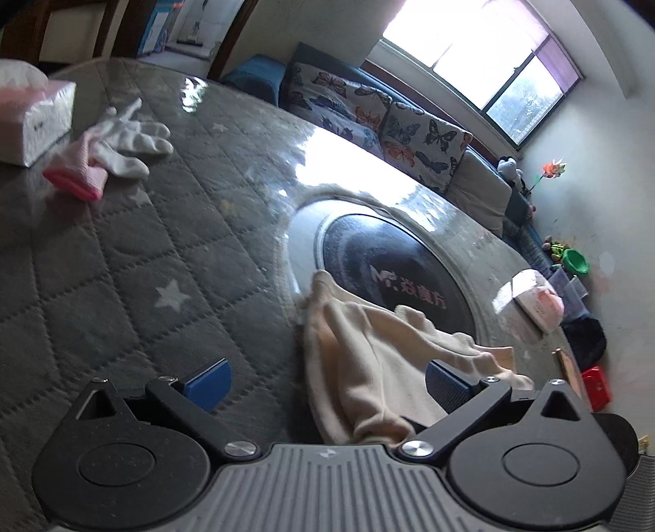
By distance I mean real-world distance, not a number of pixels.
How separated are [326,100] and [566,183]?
234.7 cm

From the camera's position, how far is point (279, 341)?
200 millimetres

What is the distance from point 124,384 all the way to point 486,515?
0.541 ft

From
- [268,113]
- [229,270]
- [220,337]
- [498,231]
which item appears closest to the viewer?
[220,337]

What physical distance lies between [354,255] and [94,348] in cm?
24.9

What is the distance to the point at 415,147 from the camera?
5.695 ft

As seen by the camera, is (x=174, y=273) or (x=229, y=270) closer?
(x=174, y=273)

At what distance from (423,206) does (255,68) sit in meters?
1.028

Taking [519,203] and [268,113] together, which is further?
[519,203]

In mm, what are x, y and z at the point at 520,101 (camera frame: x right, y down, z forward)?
(2009, -1939, 2248)

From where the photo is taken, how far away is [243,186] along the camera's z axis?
0.281 meters

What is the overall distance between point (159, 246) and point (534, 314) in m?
0.607

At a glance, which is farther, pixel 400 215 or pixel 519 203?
pixel 519 203

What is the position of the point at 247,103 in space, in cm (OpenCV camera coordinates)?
(-13.3, -30.5, 42.4)

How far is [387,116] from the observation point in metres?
1.616

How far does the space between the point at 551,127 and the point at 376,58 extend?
2027 millimetres

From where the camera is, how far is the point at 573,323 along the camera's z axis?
1642mm

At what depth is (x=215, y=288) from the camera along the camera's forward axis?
0.197 metres

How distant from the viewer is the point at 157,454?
0.171 feet

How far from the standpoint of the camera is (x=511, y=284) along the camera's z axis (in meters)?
0.554

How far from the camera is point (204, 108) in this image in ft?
1.129

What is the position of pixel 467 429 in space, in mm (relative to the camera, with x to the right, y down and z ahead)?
(35, 36, 65)

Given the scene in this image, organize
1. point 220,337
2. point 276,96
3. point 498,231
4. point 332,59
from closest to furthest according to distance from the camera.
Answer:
point 220,337 < point 276,96 < point 332,59 < point 498,231
